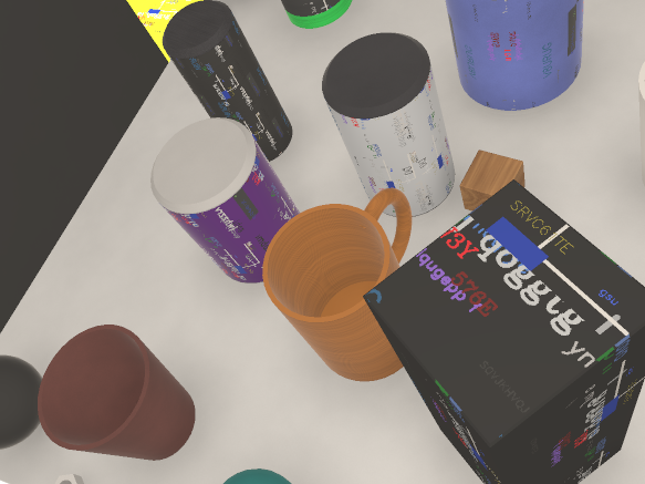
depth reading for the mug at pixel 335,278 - 453 mm
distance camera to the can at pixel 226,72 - 459 mm
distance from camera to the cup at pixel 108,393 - 451 mm
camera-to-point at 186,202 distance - 407 mm
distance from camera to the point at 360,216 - 379 mm
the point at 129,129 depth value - 620 mm
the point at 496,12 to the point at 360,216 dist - 159 mm
